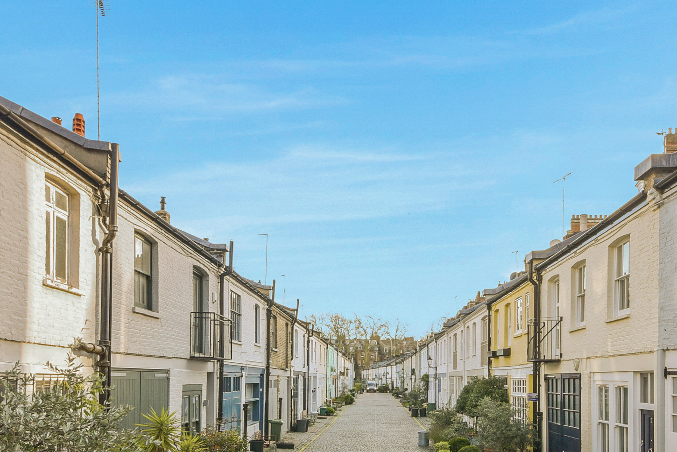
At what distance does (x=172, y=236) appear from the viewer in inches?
733

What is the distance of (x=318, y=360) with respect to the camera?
56309mm

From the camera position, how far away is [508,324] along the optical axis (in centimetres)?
2843

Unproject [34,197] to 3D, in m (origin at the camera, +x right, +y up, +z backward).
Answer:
(-4.72, 0.42, -11.64)

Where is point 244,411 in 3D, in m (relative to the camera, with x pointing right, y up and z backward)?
(-3.45, -6.84, -27.09)

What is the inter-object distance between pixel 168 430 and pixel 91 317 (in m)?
2.64

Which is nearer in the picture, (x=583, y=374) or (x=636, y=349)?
(x=636, y=349)

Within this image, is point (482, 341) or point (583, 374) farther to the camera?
point (482, 341)

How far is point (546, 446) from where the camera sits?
22.2m

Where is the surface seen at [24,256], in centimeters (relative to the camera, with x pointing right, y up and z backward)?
(-466, -47, -1106)

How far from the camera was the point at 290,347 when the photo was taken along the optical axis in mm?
39181

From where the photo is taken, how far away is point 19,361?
1066 cm

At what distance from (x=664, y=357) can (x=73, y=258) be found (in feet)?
34.6

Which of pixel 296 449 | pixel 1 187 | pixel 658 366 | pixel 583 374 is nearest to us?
pixel 1 187

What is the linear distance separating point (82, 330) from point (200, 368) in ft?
27.1

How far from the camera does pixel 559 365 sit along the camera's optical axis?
68.1 ft

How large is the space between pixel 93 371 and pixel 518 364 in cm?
1645

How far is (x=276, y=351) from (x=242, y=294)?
8.37 metres

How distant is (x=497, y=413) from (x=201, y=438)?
11.4m

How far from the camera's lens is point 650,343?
543 inches

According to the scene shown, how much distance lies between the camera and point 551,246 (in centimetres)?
2551

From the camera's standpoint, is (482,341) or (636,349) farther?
(482,341)

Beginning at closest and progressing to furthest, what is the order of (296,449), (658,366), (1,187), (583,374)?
(1,187)
(658,366)
(583,374)
(296,449)
